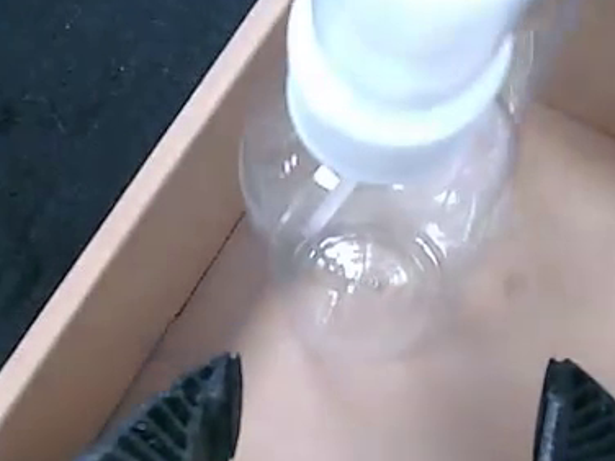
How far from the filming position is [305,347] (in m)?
0.18

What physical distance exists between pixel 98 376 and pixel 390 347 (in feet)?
0.23

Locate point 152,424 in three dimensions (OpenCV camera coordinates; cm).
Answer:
(-2.4, 3.0, 11.2)

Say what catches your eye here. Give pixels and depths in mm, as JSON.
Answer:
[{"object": "brown cardboard box", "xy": [100, 304], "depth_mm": 149}]

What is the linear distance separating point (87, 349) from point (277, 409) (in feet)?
0.17

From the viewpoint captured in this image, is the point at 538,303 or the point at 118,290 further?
the point at 538,303

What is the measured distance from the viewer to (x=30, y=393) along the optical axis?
140 millimetres

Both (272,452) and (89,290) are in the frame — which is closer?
(89,290)

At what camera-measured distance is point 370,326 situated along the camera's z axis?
182mm

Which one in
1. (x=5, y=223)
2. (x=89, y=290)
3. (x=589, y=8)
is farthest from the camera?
(x=5, y=223)

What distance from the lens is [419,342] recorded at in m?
0.18

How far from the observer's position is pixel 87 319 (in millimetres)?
147

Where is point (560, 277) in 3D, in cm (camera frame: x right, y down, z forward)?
(6.3, 1.2, 18.3)

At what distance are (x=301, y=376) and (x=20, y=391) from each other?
6.9cm

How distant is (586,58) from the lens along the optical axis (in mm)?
177

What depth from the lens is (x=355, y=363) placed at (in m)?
0.18

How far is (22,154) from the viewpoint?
0.21 meters

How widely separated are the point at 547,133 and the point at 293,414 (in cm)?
9.7
